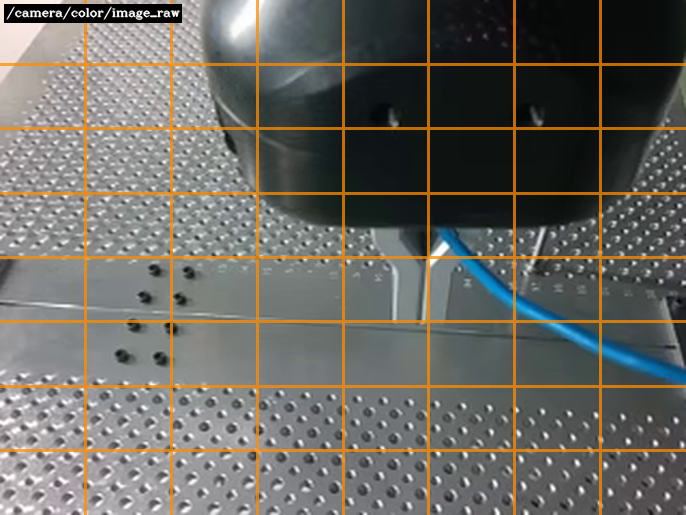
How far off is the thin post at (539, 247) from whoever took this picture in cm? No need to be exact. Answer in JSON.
{"estimate_cm": 56}
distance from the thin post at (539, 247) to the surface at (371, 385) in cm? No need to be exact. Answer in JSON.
{"estimate_cm": 19}
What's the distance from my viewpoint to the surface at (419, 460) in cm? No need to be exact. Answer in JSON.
{"estimate_cm": 46}
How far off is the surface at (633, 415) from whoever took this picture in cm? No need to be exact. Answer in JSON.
{"estimate_cm": 48}
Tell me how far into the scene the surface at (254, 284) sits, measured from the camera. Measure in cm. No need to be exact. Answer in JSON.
{"estimate_cm": 57}
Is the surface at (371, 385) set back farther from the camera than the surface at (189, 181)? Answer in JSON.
{"estimate": false}
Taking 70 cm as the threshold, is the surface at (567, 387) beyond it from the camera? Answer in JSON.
{"estimate": false}
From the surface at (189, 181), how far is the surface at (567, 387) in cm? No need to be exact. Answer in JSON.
{"estimate_cm": 41}
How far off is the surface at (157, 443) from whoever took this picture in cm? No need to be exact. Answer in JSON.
{"estimate_cm": 47}
